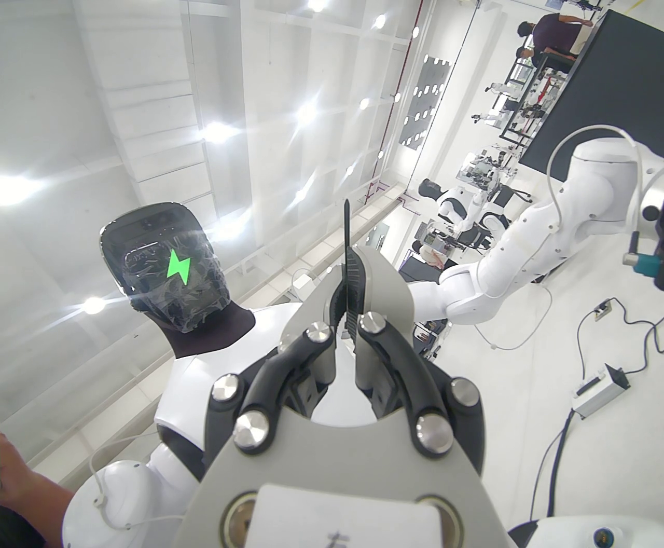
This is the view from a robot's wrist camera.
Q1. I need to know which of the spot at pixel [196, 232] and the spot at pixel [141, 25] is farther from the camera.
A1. spot at pixel [141, 25]

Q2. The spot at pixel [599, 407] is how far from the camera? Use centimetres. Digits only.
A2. 107.9

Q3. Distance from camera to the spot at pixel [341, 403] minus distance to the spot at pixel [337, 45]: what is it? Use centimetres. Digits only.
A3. -298.1

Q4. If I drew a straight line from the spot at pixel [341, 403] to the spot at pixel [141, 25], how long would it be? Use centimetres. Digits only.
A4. 321.5

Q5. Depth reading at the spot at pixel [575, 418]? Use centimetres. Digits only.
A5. 118.7

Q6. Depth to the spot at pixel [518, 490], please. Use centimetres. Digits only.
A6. 119.7

